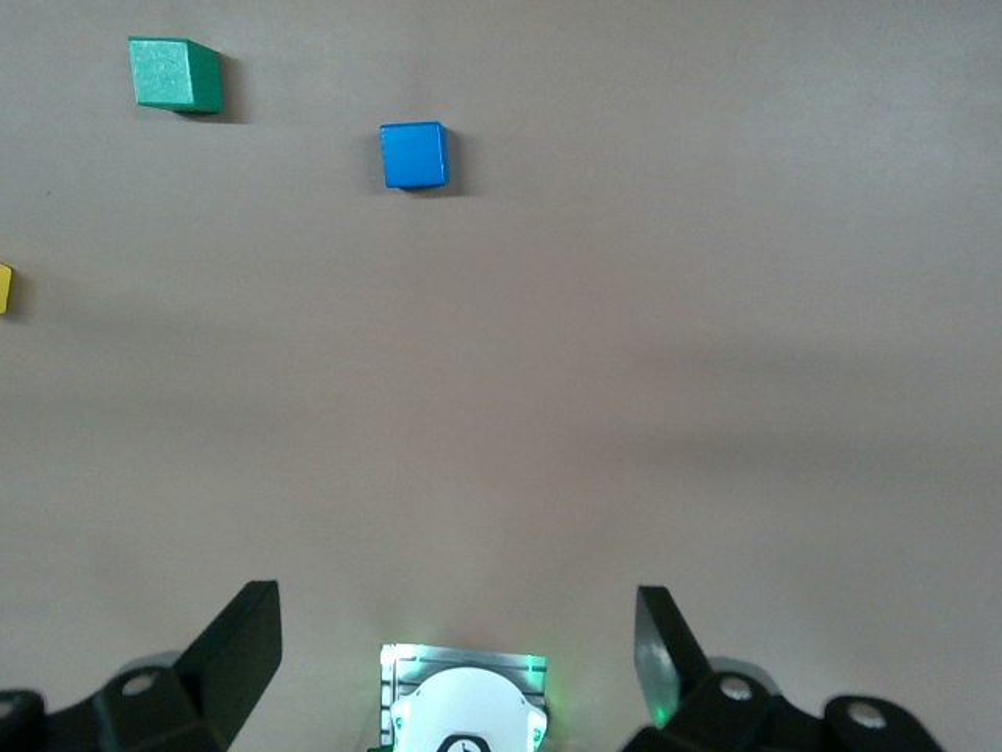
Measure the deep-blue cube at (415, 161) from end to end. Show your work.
Actual span ≈ 5.0 cm
Edges: (412, 123), (417, 187)
Apparent span = sqrt((417 - 412)^2 + (187 - 123)^2) = 64 px
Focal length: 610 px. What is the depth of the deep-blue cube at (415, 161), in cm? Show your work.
Depth = focal length * actual span / apparent span = 610 * 5.0 / 64 = 47.7 cm
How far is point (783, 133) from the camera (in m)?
0.530
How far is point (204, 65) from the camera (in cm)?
50.1
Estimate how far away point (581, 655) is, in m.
0.713
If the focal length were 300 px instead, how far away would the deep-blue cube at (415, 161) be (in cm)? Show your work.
Depth = focal length * actual span / apparent span = 300 * 5.0 / 64 = 23.4 cm
